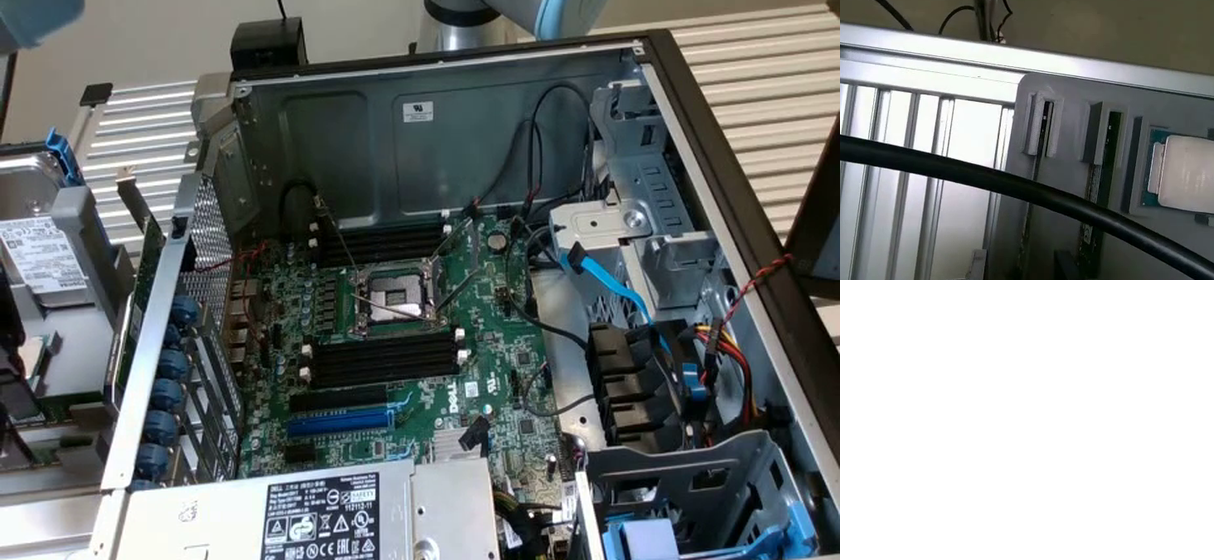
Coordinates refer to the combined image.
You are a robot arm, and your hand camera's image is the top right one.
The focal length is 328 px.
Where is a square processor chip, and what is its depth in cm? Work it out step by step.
Pixel: (1192, 175)
Endpoints: (1185, 211), (1195, 137)
Size in pixels = sqrt((1195 - 1185)^2 + (211 - 137)^2) = 75 px
Real size ≈ 4.3 cm
Distance = focal length * real size / size in pixels = 328 * 4.3 / 75 = 18.8 cm
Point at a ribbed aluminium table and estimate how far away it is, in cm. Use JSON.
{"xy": [899, 184], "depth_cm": 20.5}
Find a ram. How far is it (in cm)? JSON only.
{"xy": [1095, 187], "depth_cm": 19.1}
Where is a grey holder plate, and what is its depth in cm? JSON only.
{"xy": [1064, 267], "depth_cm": 12.9}
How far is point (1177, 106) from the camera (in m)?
0.202
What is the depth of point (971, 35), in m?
1.061
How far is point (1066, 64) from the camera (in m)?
0.206
